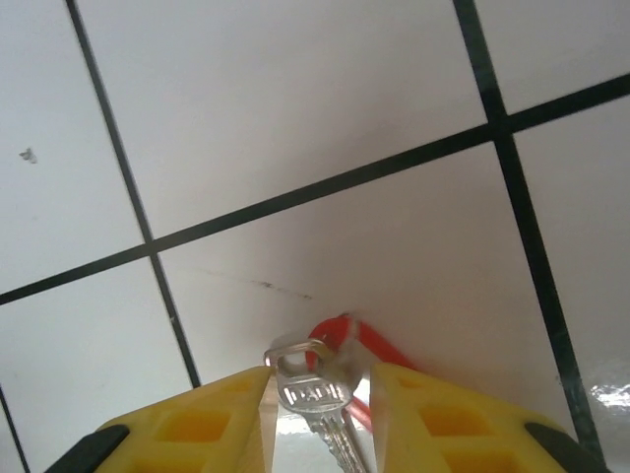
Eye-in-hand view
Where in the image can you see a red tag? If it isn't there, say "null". (379,347)
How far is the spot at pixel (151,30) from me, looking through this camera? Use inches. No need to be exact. Roughly 4 inches.
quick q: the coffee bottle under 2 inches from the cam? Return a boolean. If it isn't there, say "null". null
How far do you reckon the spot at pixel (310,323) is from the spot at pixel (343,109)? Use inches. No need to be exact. approx 2 inches
